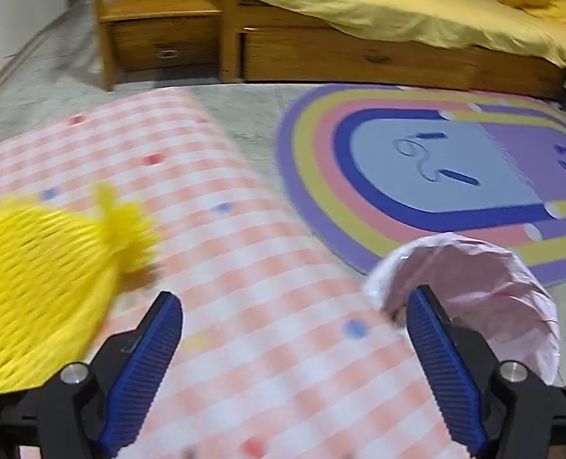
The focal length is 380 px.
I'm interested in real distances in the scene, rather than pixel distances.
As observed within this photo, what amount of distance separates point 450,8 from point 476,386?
148.7 centimetres

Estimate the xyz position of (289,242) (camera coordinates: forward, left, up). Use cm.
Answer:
(27.4, -0.5, -1.0)

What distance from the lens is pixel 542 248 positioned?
2.721ft

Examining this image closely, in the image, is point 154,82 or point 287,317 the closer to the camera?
point 287,317

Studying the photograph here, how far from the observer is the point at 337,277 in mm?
266

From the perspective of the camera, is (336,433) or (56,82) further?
(56,82)

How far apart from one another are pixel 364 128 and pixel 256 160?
0.363 metres

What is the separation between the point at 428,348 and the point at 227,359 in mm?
137

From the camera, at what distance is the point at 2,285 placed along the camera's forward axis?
184 mm

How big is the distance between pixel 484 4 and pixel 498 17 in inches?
8.71

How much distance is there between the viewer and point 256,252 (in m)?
0.258

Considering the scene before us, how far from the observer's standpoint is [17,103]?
116.5 centimetres

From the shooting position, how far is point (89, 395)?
0.070 metres

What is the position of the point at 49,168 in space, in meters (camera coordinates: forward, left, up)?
(0.304, 0.216, 0.053)

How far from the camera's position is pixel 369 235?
0.832 meters

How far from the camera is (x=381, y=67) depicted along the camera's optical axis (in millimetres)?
1261
